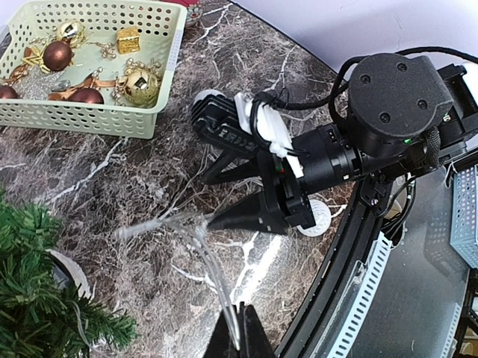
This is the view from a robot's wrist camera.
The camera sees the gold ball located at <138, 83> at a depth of 31 cm.
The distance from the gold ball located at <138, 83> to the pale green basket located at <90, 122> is 8 cm.
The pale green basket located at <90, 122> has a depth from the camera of 28 cm.
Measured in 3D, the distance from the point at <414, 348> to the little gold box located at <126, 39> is 77 cm.
